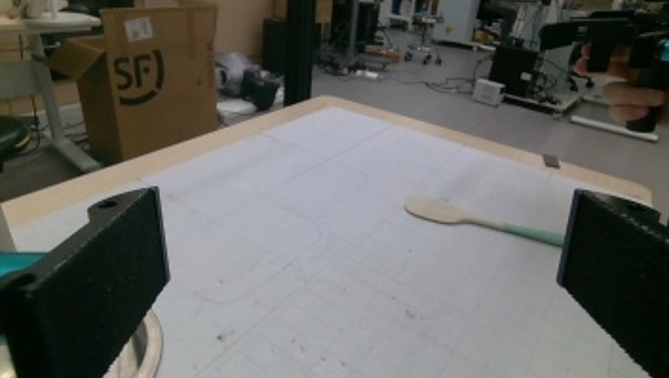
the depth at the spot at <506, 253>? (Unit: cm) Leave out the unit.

42

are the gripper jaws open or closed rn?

wide open

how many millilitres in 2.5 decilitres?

2.5 decilitres is 250 millilitres.

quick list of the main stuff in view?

A wooden spoon or spatula with a green handle on a white-covered table, two black gripper jaws, part of a round metal rim, a cardboard box, and lab equipment and cables in the background.

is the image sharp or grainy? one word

Grainy

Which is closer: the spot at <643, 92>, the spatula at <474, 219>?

spot at <643, 92>

